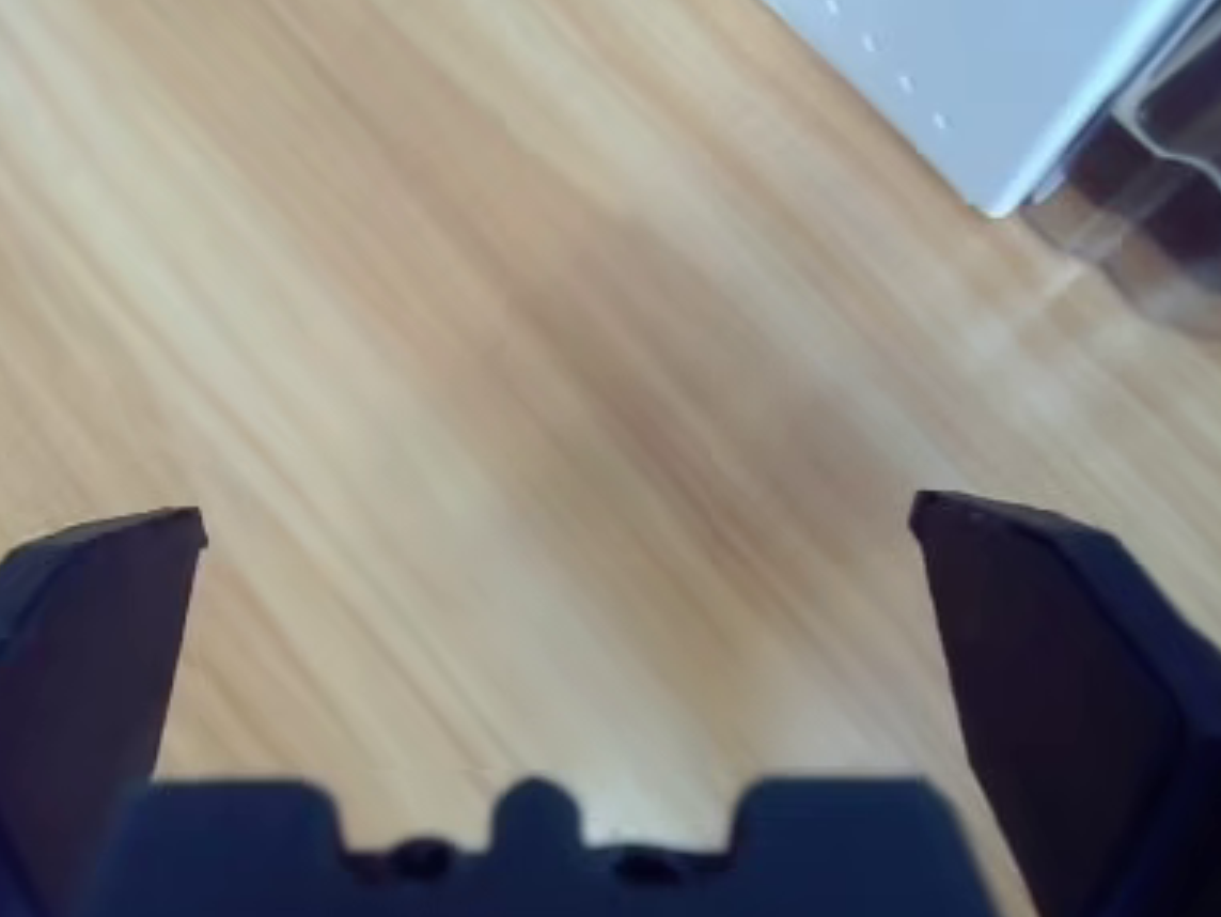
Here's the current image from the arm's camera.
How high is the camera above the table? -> Around 240 mm
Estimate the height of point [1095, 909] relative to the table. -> Around 149 mm
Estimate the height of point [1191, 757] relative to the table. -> Around 159 mm
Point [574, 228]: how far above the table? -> Around 0 mm
